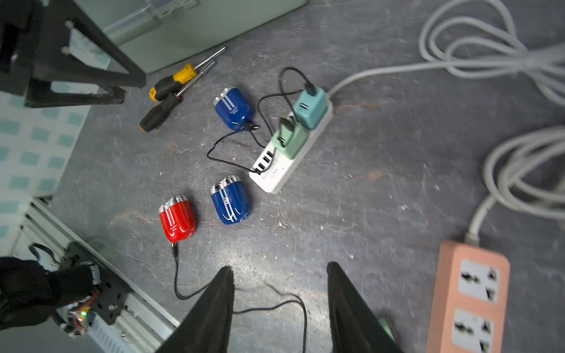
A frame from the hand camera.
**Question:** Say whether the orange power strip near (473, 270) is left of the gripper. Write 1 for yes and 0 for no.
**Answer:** 0

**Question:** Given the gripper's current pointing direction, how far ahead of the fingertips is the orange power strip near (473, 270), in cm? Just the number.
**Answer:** 8.6

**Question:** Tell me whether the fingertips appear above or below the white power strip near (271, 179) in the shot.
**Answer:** below

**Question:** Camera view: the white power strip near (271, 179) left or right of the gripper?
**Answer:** left

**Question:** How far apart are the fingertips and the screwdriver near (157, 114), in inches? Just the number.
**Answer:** 16.6

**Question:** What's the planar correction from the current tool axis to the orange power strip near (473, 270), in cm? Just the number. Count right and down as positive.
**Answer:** 21.2, 9.8

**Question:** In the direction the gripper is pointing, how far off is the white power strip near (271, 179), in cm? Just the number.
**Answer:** 19.9

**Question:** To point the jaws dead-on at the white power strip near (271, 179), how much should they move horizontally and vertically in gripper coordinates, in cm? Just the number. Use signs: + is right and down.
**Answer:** -1.1, 5.6

